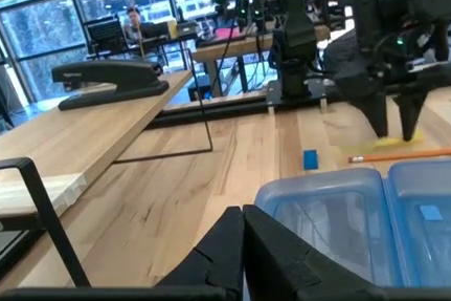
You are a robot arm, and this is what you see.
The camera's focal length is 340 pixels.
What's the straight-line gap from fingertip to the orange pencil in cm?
42.3

